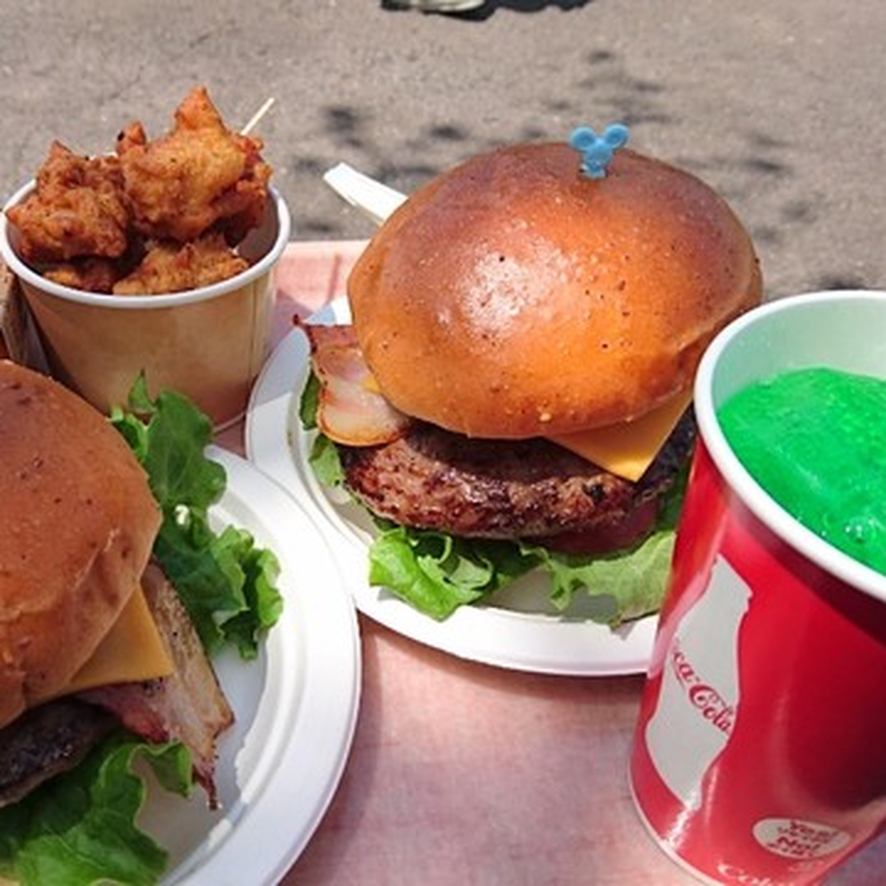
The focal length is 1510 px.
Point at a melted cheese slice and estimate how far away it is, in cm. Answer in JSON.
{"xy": [102, 670], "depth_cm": 32.3}
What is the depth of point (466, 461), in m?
0.388
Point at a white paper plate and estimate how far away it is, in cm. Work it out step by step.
Location: (350, 532)
Edges: (252, 409), (606, 675)
Size in pixels = sqrt((606 - 252)**2 + (675 - 409)**2) = 443 px
Real size ~ 10.9 cm
Depth = focal length * real size / size in pixels = 1510 * 10.9 / 443 = 37.2 cm
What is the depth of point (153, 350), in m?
0.420
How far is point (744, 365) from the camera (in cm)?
28.6
